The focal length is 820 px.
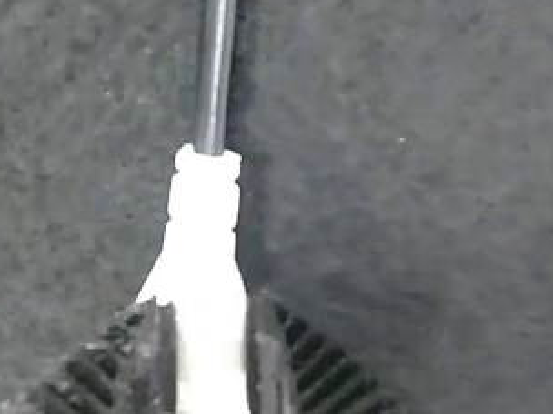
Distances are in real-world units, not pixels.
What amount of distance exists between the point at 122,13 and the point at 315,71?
1.07 inches

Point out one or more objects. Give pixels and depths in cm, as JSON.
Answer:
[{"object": "plug", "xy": [210, 258], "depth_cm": 11.6}]

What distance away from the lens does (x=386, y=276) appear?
12.8 centimetres

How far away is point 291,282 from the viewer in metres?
0.128

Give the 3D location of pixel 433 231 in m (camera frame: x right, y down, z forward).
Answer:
(0.024, 0.004, 0.125)

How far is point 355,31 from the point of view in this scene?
0.112m

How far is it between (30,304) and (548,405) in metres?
0.087

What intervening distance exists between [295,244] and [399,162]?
20 millimetres

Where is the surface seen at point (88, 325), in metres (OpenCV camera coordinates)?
(-0.030, 0.019, 0.132)

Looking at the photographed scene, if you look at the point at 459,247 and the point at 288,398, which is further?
the point at 459,247

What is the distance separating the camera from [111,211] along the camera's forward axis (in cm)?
12.3

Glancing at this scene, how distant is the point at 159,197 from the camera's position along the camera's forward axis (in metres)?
0.122

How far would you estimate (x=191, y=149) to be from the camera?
117 mm

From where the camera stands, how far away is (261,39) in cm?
11.2

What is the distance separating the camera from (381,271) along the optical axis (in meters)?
0.128

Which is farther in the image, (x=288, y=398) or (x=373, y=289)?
(x=373, y=289)

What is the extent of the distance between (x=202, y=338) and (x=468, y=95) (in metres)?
0.051
